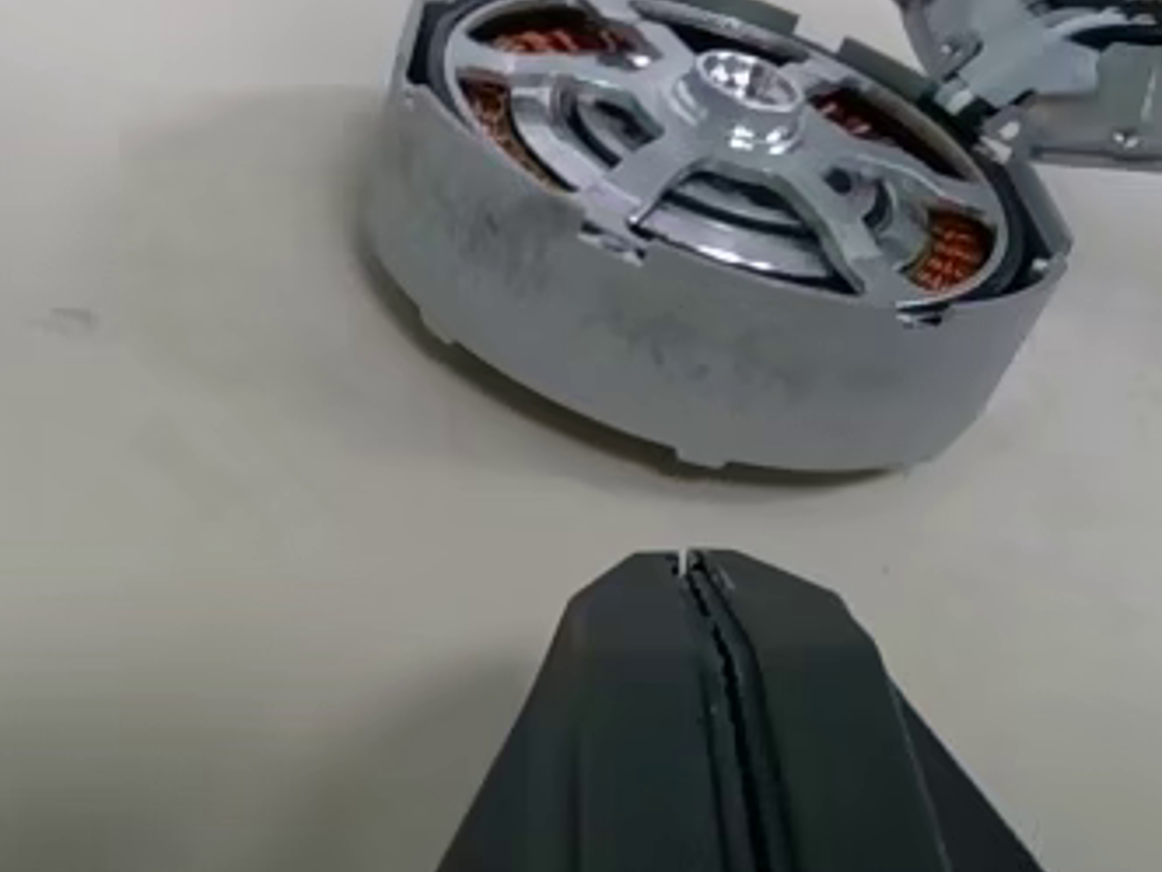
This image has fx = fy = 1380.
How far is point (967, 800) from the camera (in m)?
0.072
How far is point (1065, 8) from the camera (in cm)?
19.0
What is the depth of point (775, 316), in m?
0.155
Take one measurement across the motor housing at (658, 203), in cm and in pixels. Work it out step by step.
Physical span ≈ 8.7 cm
Edges: (389, 84), (1013, 360)
Span in pixels = √((1013 - 389)² + (360 - 84)²) = 682 px
